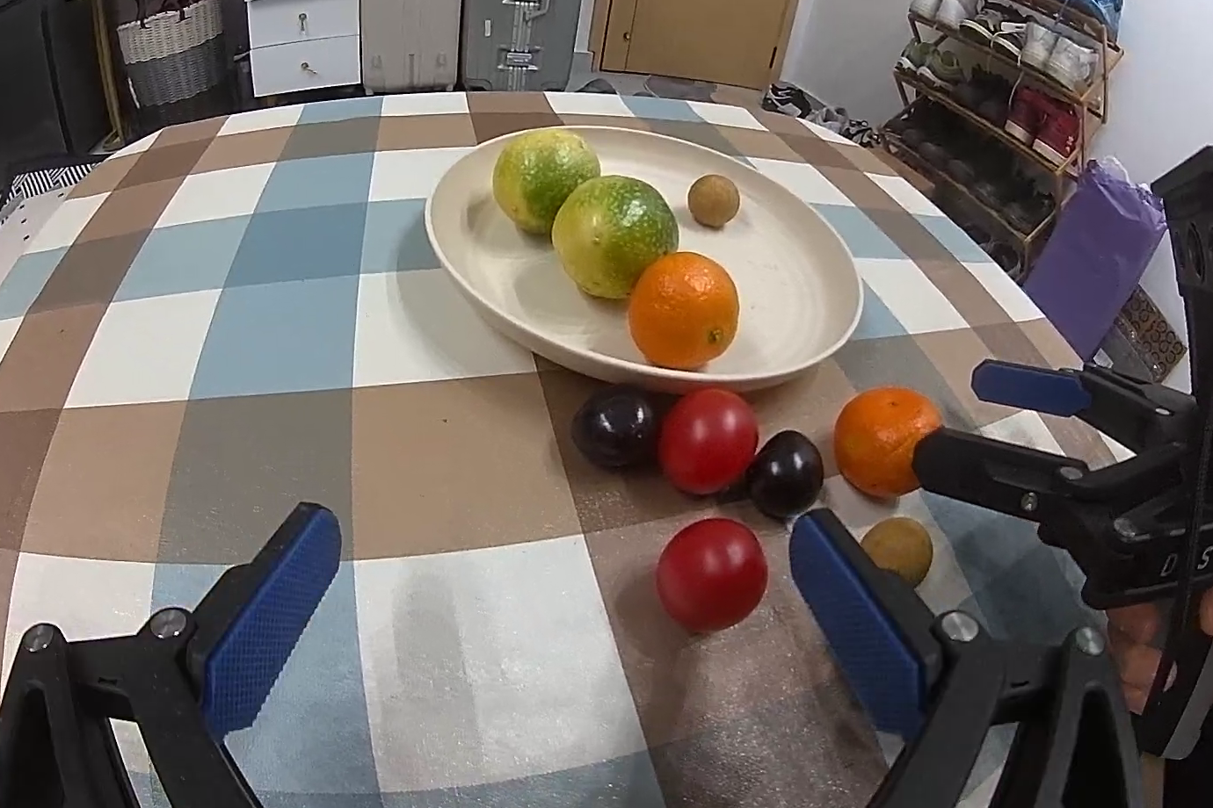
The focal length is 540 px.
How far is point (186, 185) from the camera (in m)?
0.32
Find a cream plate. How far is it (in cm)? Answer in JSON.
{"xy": [791, 268], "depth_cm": 30.8}
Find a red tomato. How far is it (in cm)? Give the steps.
Pixel: (708, 442)
Edges: (678, 487), (736, 396)
Size in pixels = sqrt((736 - 678)**2 + (487 - 396)**2) = 108 px
Real size ~ 3.8 cm
Depth = focal length * real size / size in pixels = 540 * 3.8 / 108 = 19.0 cm
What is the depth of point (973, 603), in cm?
16.3
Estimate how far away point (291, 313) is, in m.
0.24
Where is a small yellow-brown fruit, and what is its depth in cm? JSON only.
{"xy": [898, 545], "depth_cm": 15.9}
